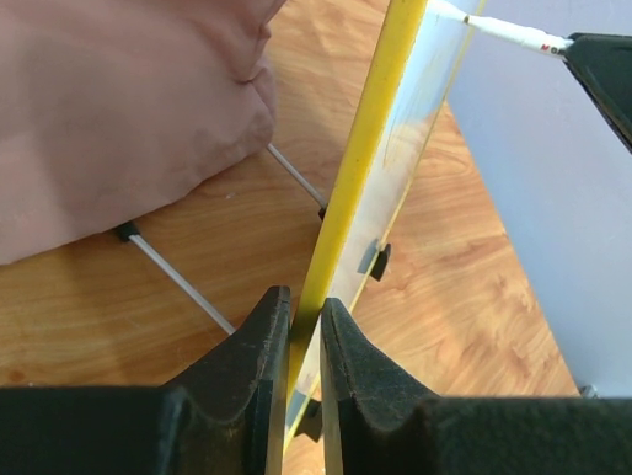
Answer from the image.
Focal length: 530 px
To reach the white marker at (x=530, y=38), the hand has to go right.
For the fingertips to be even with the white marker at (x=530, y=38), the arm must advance 16.2 centimetres.
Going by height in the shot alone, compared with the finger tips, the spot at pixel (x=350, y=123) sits higher.
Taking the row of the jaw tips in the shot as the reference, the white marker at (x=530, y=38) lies above it.
